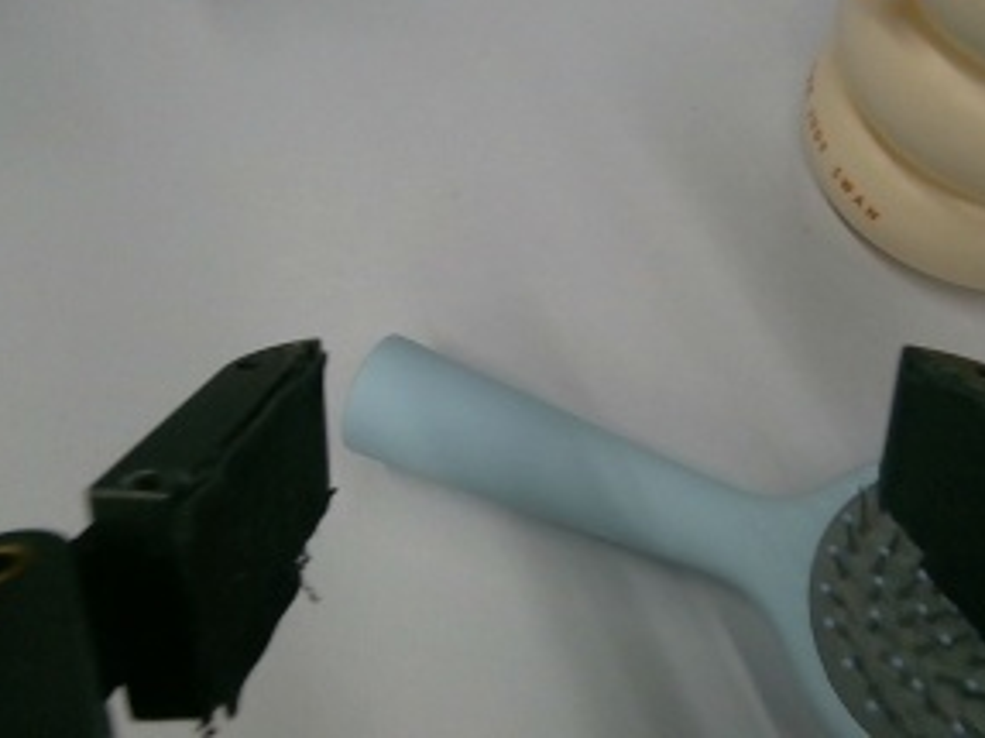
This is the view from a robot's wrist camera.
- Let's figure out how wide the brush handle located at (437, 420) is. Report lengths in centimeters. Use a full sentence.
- Measured across, the brush handle located at (437, 420) comes to 2.5 centimeters.
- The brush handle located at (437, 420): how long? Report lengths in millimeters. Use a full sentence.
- The true length of the brush handle located at (437, 420), not its pixel size, is 97 millimeters.
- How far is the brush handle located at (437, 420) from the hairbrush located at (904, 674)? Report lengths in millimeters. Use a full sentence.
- Measured in 3D, the distance from the brush handle located at (437, 420) to the hairbrush located at (904, 674) is 108 millimeters.
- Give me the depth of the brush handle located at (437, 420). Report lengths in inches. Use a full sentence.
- The camera is separated from the brush handle located at (437, 420) by 6.9 inches.
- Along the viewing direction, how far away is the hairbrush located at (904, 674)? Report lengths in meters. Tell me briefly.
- The depth of the hairbrush located at (904, 674) is 0.142 meters.
